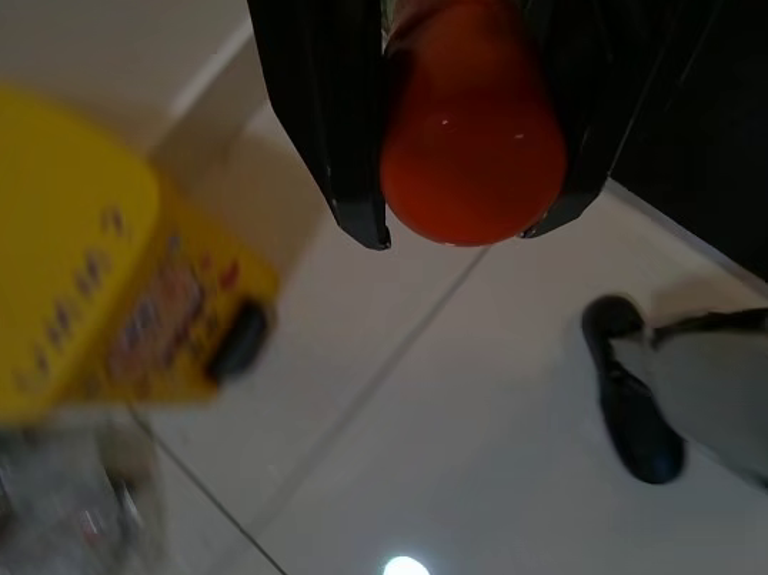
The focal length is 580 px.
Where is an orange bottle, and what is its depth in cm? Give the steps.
Pixel: (474, 159)
Opposite edges: (390, 104), (550, 104)
Span in pixels = 550 - 390 = 160 px
Physical span ~ 2.0 cm
Distance = focal length * physical span / span in pixels = 580 * 2.0 / 160 = 7.2 cm
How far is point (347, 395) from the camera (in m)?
0.647
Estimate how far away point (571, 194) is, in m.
0.079
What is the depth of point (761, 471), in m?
0.261
